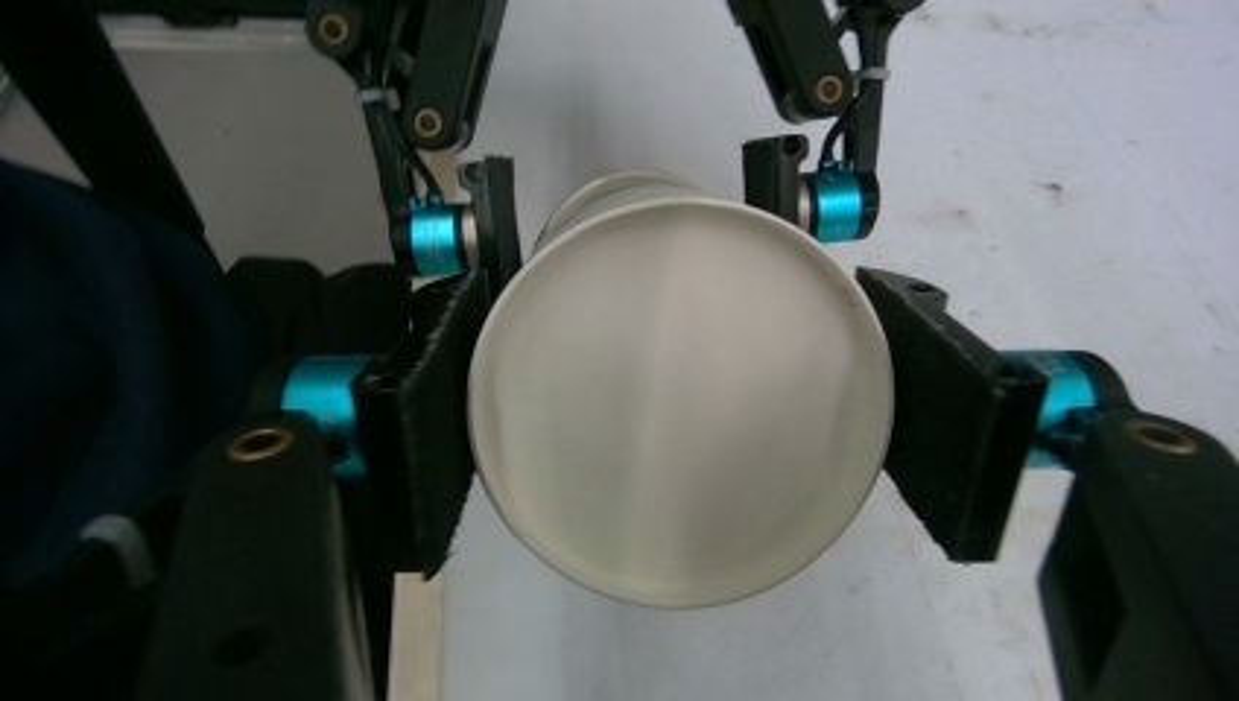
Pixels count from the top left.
For my lab report, what is the width of the paper cup near (682,401)? Tell me briefly.
Approximately 56 mm.

What's the camera's distance to the paper cup near (682,401)? Answer in a sentence.
I'd say 84 mm.

